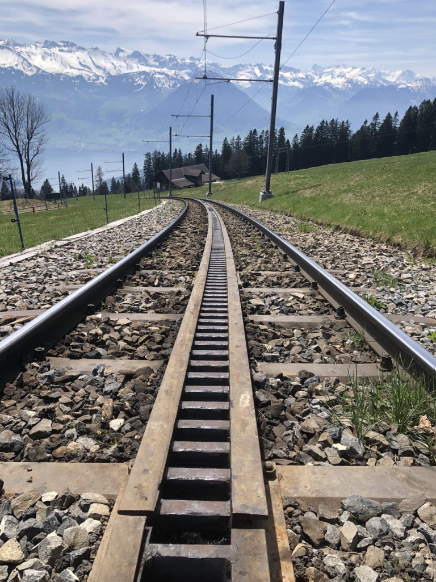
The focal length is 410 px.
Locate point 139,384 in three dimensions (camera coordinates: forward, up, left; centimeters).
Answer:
(271, -61, 51)

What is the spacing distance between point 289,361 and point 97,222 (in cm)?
1471

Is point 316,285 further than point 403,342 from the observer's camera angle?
Yes

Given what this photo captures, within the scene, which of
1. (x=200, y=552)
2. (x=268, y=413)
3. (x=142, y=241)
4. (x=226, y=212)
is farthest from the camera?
(x=226, y=212)

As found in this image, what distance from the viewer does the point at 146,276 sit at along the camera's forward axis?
595 cm

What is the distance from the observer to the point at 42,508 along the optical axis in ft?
5.42

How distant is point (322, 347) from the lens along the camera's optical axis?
11.2ft

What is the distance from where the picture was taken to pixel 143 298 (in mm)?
4746

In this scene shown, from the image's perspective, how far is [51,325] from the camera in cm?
339

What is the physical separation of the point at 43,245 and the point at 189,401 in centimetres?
758

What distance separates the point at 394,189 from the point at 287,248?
12387 millimetres

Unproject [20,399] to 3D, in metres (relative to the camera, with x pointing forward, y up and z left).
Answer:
(2.56, -0.68, 1.23)

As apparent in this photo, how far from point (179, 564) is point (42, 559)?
19.3 inches

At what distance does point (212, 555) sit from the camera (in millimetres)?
1373

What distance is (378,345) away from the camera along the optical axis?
3225 mm

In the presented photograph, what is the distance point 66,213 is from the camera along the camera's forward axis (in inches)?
1237

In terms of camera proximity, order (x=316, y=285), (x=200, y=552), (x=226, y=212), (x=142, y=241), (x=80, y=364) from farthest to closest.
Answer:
(x=226, y=212)
(x=142, y=241)
(x=316, y=285)
(x=80, y=364)
(x=200, y=552)

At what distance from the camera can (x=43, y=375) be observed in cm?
279

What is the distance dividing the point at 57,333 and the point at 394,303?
139 inches

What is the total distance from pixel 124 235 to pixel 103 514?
9.82m

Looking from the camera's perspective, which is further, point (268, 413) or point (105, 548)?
point (268, 413)

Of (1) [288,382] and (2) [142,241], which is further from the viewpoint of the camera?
(2) [142,241]

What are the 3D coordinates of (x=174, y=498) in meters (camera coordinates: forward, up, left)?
(1.73, -0.88, 0.19)
